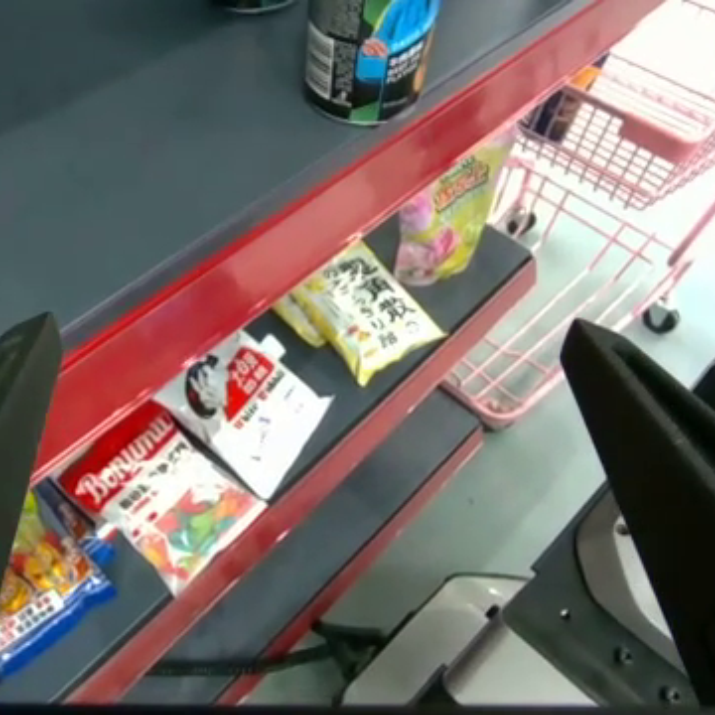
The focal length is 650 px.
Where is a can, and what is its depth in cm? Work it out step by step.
Pixel: (368, 32)
Edge pixels: (306, 62), (426, 62)
Size in the image = 426 - 306 = 120 px
Actual size ≈ 6.2 cm
Distance from the camera = focal length · actual size / size in the image = 650 · 6.2 / 120 = 33.6 cm
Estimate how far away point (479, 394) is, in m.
1.24
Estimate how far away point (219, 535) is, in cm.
63.9
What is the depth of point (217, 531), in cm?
63.9
